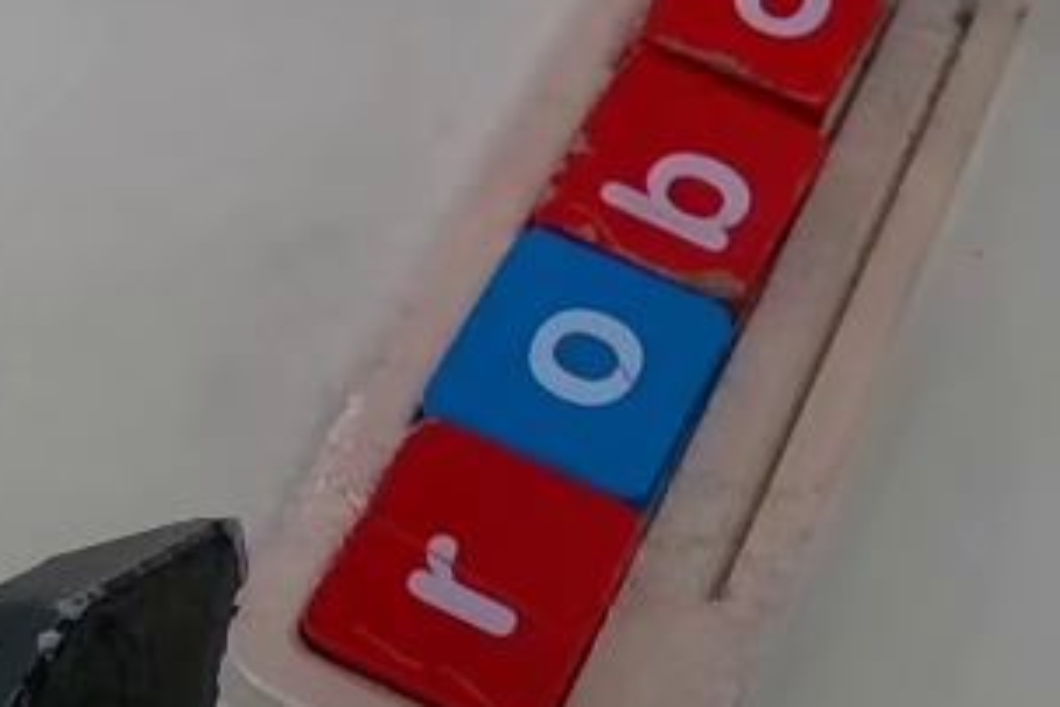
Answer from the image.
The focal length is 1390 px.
Q: Is the breadth of the red block located at (x=470, y=586) smaller than 2 cm?
A: No.
Q: If I'm looking through this camera, how far away is the red block located at (x=470, y=586)?
A: The camera sees the red block located at (x=470, y=586) at a depth of 15.7 cm.
